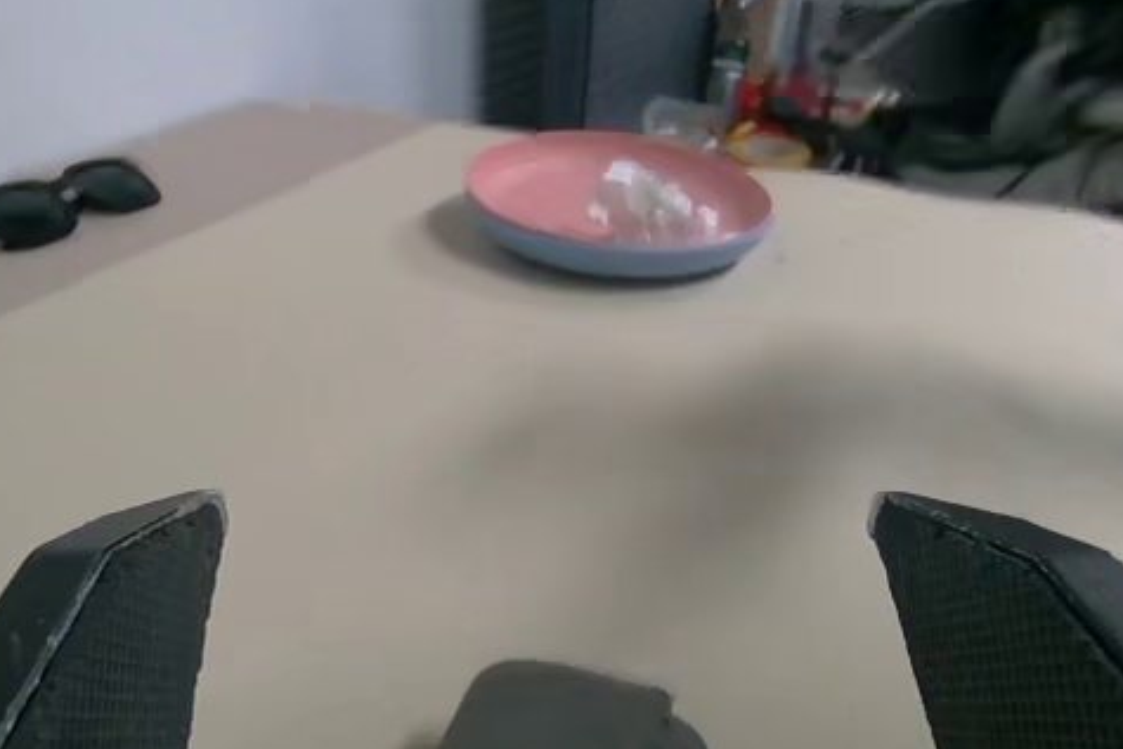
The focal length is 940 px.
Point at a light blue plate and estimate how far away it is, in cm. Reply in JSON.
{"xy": [618, 263], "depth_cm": 51.6}
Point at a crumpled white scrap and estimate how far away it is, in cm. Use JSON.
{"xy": [651, 190], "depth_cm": 63.3}
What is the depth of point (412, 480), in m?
0.356
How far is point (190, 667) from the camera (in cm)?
9.1
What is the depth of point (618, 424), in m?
0.393
